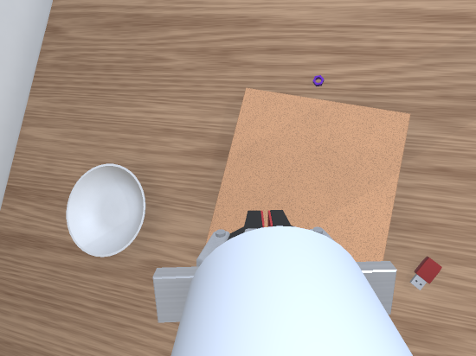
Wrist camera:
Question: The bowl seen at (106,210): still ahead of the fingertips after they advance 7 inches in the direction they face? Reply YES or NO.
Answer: YES

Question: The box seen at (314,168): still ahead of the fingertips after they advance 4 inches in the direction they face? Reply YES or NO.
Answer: YES

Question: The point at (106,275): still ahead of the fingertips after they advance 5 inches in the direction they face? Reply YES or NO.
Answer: YES

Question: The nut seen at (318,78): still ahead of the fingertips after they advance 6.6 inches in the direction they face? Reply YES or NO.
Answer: YES

